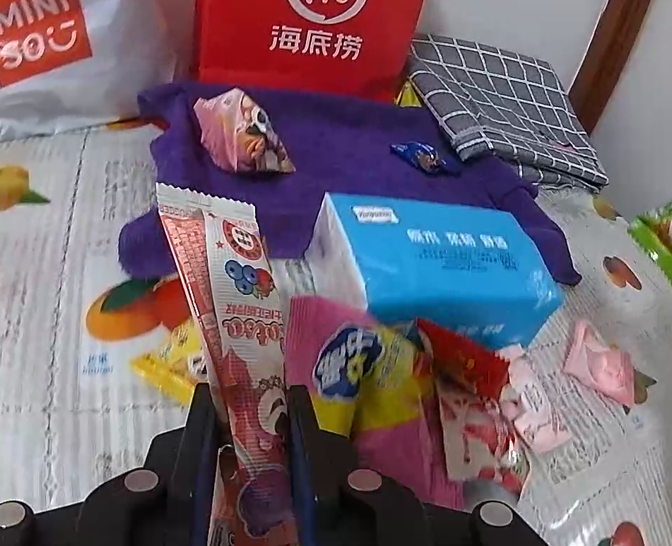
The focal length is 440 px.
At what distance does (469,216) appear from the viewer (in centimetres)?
28.5

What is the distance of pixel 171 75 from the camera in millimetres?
379

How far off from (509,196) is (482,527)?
0.40 m

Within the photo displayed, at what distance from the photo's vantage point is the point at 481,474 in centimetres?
18.9

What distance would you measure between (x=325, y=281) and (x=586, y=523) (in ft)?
0.77

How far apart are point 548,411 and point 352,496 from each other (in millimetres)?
219

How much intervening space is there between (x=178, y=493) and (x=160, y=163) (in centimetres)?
27.3

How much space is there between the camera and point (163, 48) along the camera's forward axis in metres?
0.35

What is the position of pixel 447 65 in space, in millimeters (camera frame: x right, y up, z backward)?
(162, 277, -531)

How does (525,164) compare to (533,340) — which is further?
(525,164)

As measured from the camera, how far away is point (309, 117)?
1.405 ft

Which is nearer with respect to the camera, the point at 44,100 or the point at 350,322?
the point at 350,322

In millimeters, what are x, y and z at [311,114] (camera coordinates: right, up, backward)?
(-20, 162, -428)

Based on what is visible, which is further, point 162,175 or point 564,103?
point 564,103

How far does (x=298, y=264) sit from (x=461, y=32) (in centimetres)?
49.0

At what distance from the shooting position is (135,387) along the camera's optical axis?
0.20m

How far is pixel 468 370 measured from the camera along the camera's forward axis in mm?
213

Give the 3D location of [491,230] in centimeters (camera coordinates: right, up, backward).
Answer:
(10.6, 2.9, -28.1)

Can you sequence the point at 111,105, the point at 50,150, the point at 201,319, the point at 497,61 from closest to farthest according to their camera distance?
the point at 201,319
the point at 50,150
the point at 111,105
the point at 497,61

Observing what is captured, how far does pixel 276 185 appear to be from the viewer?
0.34 meters

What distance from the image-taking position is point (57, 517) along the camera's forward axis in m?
0.06

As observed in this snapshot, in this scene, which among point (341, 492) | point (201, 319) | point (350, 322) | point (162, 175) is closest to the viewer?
point (341, 492)

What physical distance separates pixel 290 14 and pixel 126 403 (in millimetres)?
365
